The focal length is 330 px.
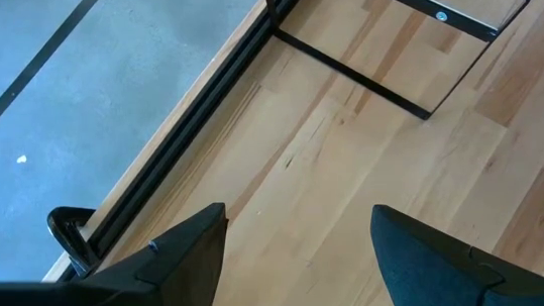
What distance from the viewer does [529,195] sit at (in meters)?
0.309

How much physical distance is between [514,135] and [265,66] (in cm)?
27.3

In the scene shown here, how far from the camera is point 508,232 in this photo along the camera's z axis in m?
0.302

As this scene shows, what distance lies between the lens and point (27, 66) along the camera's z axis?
150.8 centimetres

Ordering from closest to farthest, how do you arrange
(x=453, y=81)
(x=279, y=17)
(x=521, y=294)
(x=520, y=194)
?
1. (x=521, y=294)
2. (x=520, y=194)
3. (x=453, y=81)
4. (x=279, y=17)

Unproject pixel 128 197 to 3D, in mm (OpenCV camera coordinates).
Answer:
(-156, 48, 355)

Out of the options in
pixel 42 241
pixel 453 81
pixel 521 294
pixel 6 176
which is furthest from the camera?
pixel 6 176

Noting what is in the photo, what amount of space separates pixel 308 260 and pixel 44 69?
1652mm

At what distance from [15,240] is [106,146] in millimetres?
513

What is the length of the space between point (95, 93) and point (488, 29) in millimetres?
1517

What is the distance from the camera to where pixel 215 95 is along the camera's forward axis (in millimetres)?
372

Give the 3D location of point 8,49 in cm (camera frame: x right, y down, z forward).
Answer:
(-123.6, -48.2, 154.5)

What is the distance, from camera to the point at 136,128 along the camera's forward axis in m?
1.346

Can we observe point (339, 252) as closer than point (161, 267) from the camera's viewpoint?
No

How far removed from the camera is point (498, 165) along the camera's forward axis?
320mm

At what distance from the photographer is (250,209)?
0.343 m

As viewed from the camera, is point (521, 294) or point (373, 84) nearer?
point (521, 294)

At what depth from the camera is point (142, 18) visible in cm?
148.3

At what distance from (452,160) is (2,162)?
170.8cm

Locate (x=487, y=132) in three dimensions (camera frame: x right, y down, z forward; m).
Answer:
(0.221, -0.021, 0.330)

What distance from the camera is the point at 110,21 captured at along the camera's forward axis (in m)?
1.506

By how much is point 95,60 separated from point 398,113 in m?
1.490

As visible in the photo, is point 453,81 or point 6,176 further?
point 6,176
